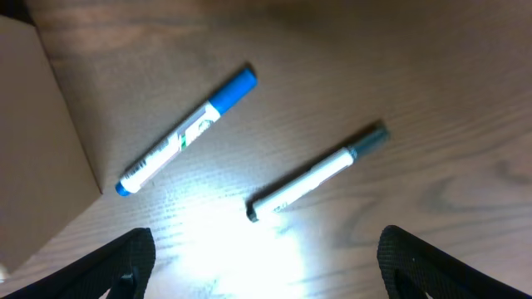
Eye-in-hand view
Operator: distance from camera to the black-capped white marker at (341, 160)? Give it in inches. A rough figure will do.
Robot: 9 in
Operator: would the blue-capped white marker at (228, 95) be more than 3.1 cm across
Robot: no
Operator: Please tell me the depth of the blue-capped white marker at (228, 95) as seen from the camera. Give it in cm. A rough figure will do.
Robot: 20 cm
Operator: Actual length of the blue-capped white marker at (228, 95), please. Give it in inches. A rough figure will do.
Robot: 5 in
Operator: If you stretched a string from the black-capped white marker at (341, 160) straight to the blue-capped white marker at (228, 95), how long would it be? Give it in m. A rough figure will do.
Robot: 0.11 m
